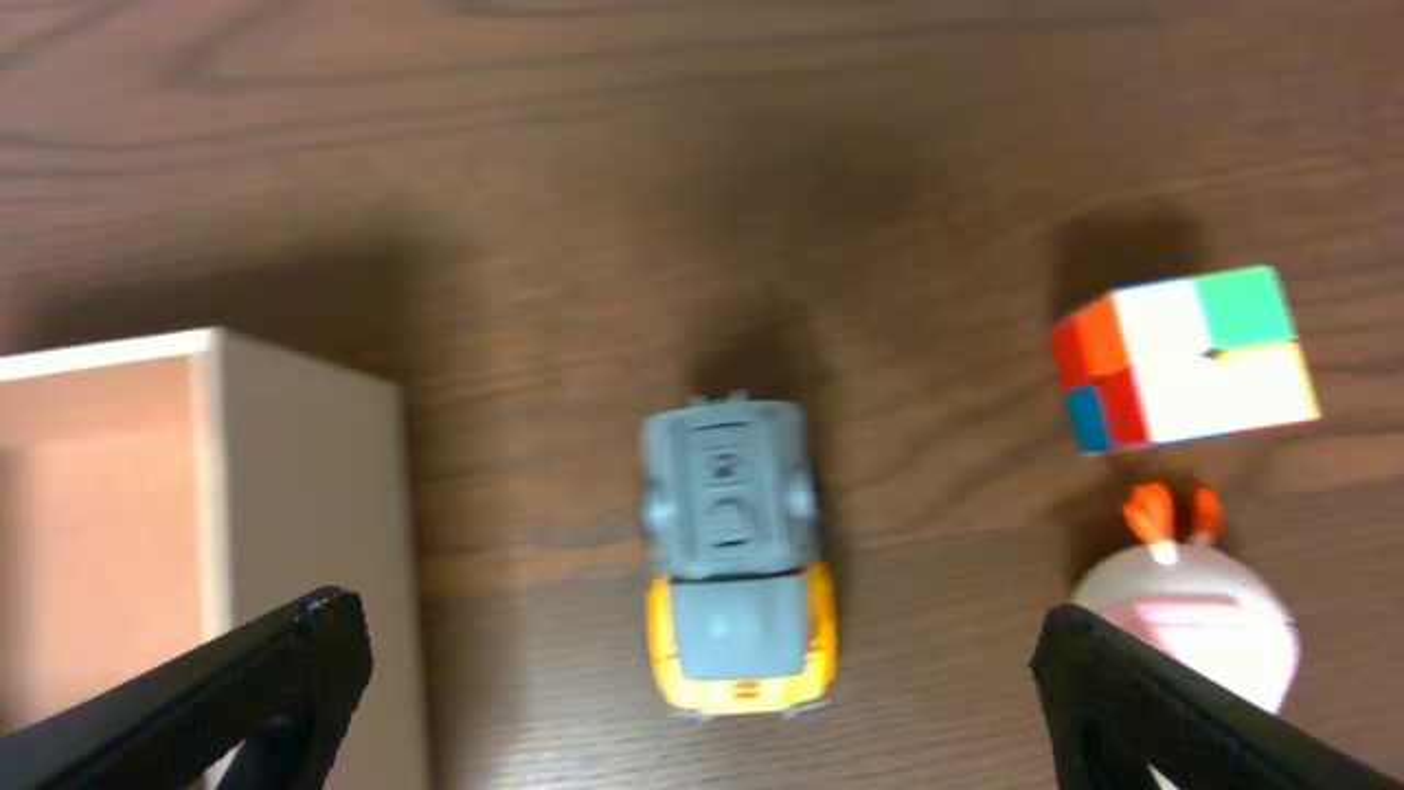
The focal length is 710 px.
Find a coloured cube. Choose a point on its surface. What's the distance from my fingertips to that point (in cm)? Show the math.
Where the fingertips would meet: pixel (694, 653), depth ~ 9.5 cm
Coloured cube: pixel (1181, 365), depth ~ 21.7 cm
Ahead = object depth - fingertip depth = 21.7 - 9.5 = 12.2 cm
Right of the fingertips ~ 15.0 cm
Down from the fingertips ~ -4.3 cm
Total distance = sqrt(ahead**2 + right**2 + down**2) = sqrt(12.2**2 + 15.0**2 + (-4.3)**2) = 19.8 cm
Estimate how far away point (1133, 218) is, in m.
0.274
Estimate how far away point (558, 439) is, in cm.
27.9
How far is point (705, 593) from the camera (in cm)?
20.0
